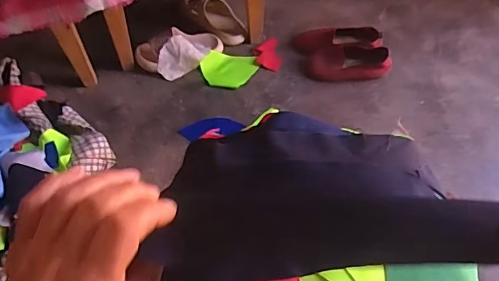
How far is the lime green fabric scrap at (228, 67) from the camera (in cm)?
119.1
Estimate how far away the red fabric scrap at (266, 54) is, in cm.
122.1
